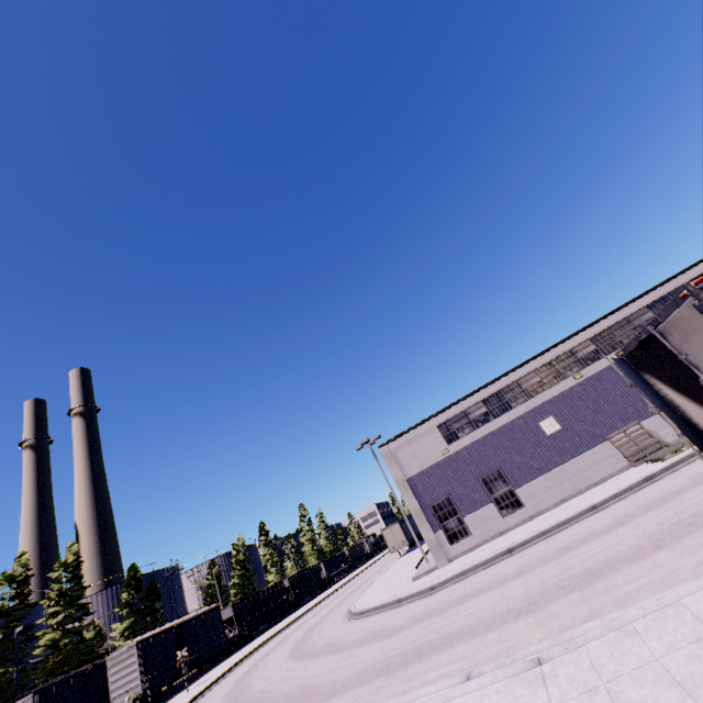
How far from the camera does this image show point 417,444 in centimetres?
2358

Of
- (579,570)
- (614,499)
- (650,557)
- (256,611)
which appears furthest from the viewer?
(256,611)

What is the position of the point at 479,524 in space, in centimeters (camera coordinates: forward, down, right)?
(2089, 1028, 761)

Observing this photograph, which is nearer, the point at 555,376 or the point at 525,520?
the point at 525,520

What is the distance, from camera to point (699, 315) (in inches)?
169

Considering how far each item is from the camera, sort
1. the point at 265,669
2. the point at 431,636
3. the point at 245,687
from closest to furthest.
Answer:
the point at 431,636 < the point at 245,687 < the point at 265,669

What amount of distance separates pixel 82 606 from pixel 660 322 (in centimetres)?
5353

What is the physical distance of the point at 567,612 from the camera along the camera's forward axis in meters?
8.03

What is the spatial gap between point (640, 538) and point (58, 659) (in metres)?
48.3

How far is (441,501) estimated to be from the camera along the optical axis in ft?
72.5

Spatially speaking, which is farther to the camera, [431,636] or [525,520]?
[525,520]

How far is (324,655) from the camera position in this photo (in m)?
16.4

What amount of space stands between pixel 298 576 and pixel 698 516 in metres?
57.6

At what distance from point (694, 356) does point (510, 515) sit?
18983 mm

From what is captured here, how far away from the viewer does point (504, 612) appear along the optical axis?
9961 millimetres

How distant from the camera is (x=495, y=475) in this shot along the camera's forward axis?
851 inches

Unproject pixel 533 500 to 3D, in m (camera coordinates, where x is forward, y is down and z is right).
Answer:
(20.45, 8.66, 10.58)

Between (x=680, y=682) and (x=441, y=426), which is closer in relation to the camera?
(x=680, y=682)

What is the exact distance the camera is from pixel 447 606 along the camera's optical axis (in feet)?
44.1

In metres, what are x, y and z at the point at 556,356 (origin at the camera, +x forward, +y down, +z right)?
(22.67, 0.32, 13.21)

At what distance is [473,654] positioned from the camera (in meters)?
8.46

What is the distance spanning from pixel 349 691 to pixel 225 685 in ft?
61.2

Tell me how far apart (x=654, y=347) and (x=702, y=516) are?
252 inches
